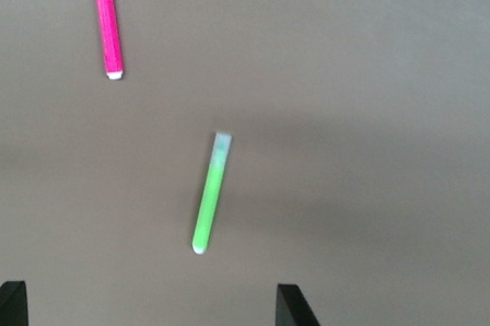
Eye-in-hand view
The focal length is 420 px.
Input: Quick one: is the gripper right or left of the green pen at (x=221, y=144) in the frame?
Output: Left
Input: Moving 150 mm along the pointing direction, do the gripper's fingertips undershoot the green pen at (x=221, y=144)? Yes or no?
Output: Yes
